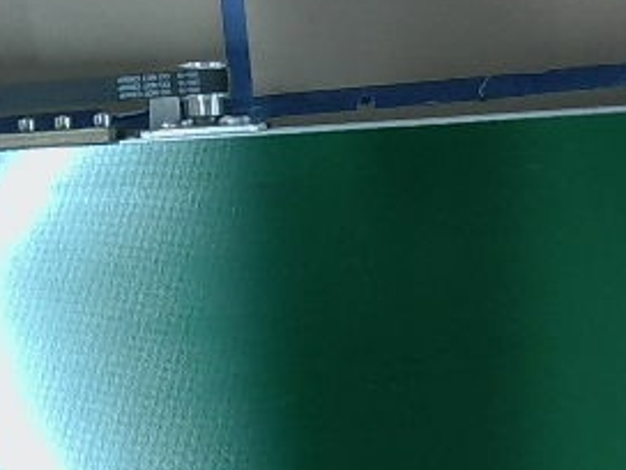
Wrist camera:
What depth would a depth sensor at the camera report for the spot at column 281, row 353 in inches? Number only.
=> 16.2
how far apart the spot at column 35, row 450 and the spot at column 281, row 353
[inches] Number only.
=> 4.1
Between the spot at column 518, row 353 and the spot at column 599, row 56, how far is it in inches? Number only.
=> 5.6
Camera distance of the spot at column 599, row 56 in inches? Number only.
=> 18.6
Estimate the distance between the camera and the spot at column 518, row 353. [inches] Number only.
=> 16.4
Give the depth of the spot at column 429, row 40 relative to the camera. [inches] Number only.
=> 18.4
